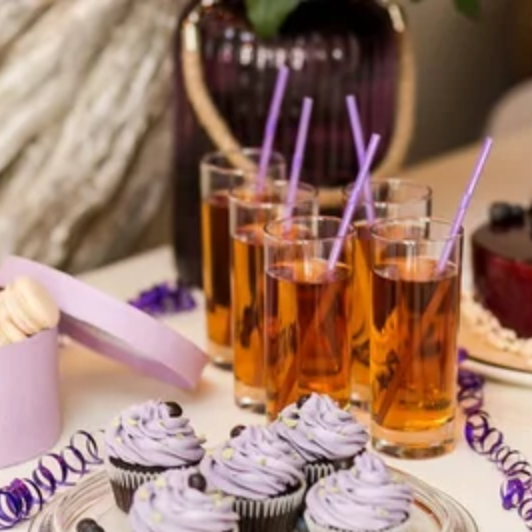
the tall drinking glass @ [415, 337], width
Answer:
0.06 metres
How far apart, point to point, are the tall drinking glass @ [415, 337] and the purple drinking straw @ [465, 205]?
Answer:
0.09 metres
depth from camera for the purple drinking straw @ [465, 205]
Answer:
1.57 metres
